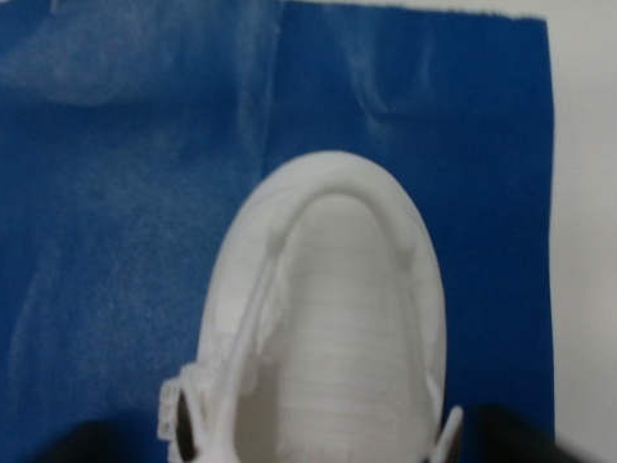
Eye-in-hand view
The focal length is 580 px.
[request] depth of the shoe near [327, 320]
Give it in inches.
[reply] Its depth is about 4.8 in.
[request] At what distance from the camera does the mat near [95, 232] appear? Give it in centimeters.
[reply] I'd estimate 13.2 cm.
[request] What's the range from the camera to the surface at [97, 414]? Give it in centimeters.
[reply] 12.9 cm, roughly.
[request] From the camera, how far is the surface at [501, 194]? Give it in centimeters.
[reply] The surface at [501, 194] sits about 13.1 cm away.
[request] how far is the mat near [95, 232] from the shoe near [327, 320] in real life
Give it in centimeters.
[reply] They're about 5.6 cm apart.
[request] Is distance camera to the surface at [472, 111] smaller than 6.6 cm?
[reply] No
